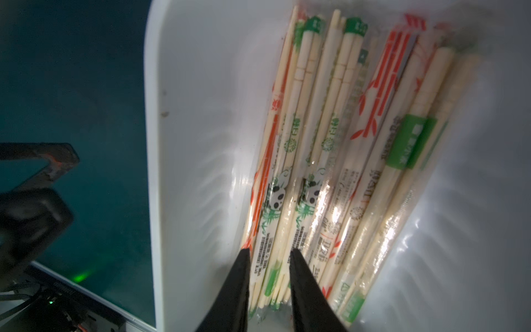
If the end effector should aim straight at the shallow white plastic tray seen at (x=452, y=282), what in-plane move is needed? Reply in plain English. Just 0.101m right and 0.013m down.
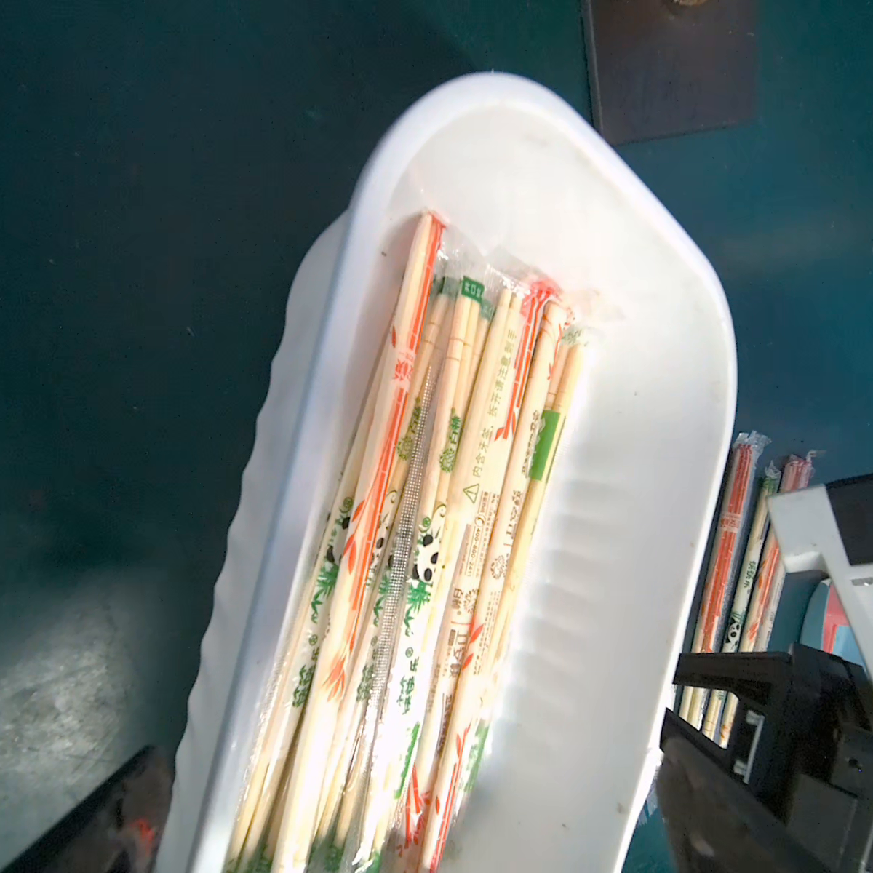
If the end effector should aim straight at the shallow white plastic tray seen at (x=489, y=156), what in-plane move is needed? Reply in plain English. Just 0.018m right and 0.096m up.
